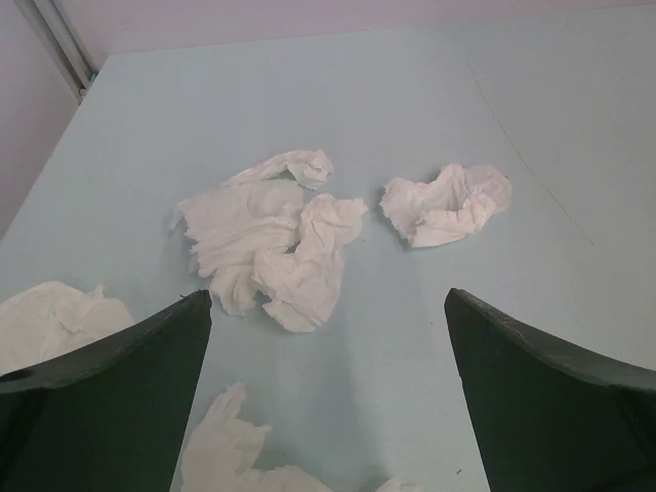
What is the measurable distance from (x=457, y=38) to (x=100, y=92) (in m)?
0.41

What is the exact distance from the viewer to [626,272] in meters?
0.26

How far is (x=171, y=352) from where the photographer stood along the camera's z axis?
11.1cm

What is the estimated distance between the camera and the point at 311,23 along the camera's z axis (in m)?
0.47

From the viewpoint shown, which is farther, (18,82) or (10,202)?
(18,82)

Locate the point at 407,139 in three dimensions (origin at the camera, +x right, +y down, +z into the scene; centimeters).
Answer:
(6.7, -9.7, 35.5)

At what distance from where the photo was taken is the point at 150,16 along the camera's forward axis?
18.19 inches

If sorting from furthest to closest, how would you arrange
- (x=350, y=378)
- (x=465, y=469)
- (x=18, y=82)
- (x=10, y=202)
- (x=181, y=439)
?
(x=18, y=82)
(x=10, y=202)
(x=350, y=378)
(x=465, y=469)
(x=181, y=439)

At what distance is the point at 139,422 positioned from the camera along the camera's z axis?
0.305 ft

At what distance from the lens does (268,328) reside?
25.0cm

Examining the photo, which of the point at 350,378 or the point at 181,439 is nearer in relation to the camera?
the point at 181,439

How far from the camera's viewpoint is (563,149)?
33.7 centimetres

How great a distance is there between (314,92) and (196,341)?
13.33 inches

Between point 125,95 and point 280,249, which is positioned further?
point 125,95

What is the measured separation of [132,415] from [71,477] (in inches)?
0.79

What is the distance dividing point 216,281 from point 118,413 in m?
0.18

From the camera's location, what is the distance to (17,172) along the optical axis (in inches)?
15.60

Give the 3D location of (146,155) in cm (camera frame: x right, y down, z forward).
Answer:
(-17.0, -8.6, 36.5)

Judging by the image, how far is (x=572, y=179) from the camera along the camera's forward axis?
314mm

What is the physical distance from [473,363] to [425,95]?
33.6 cm

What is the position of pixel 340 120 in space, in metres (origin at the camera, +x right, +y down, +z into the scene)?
(0.009, -0.121, 0.377)

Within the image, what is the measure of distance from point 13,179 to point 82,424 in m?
0.43

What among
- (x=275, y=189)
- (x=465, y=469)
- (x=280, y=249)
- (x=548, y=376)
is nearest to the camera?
(x=548, y=376)
